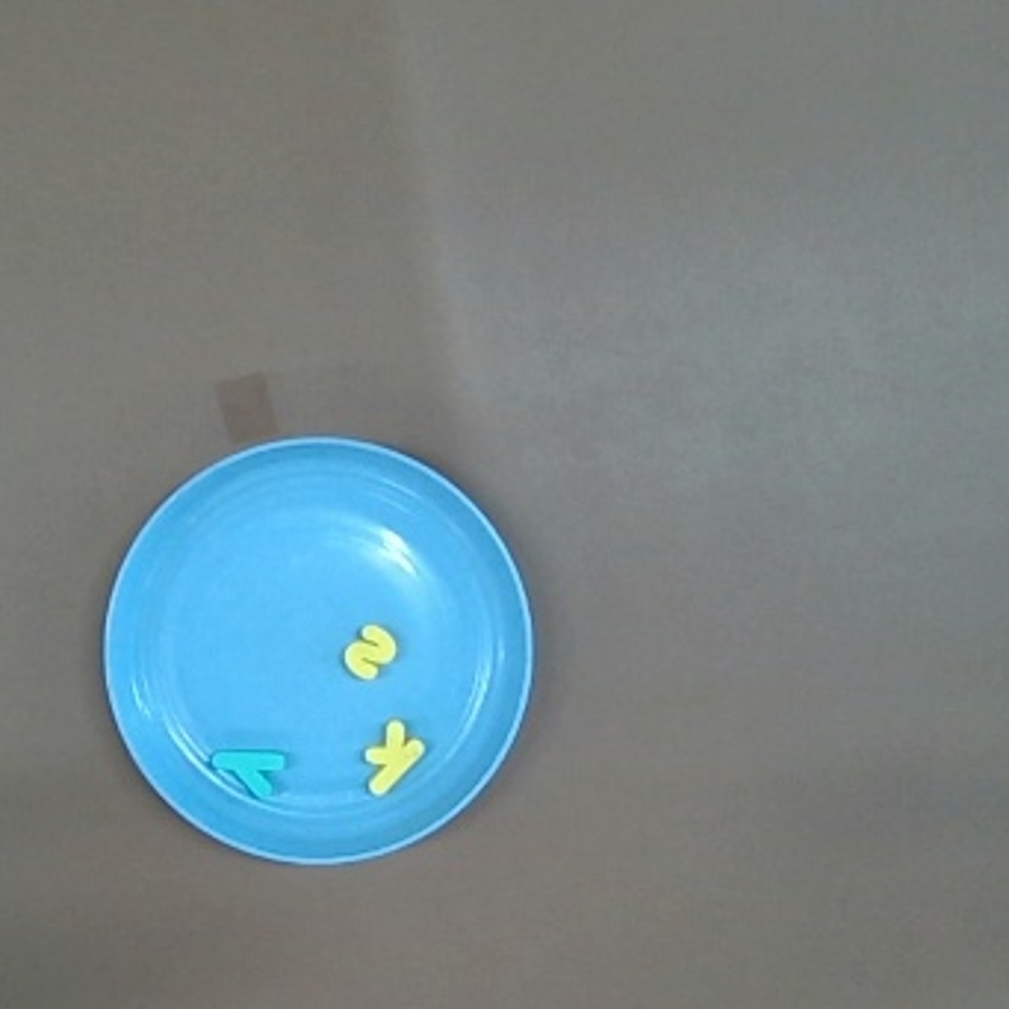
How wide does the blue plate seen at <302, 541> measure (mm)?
About 197 millimetres across.
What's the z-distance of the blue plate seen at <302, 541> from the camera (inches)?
Close to 21.3 inches.
